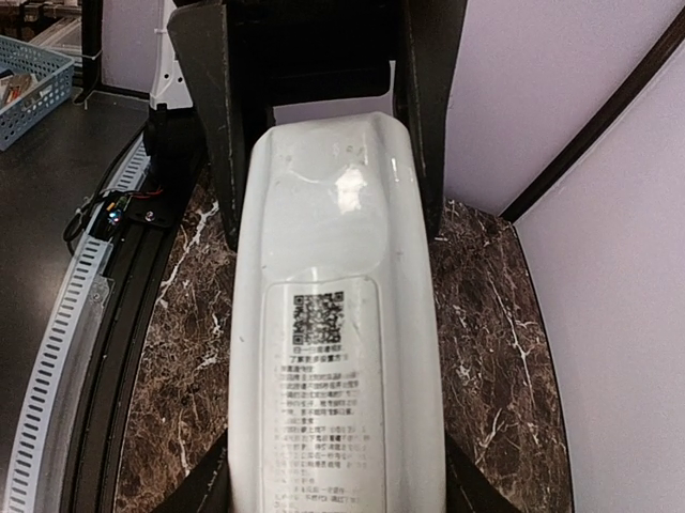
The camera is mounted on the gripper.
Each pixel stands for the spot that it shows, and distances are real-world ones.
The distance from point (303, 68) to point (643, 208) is seventy-one centimetres.
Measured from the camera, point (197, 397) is thirty-eight centimetres away.
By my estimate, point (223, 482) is seven centimetres from the camera.
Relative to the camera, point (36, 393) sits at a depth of thirty centimetres.
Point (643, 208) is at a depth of fifty-two centimetres.
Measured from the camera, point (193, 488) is six centimetres away.
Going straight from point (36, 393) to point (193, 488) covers forty centimetres.
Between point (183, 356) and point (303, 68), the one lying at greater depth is point (183, 356).
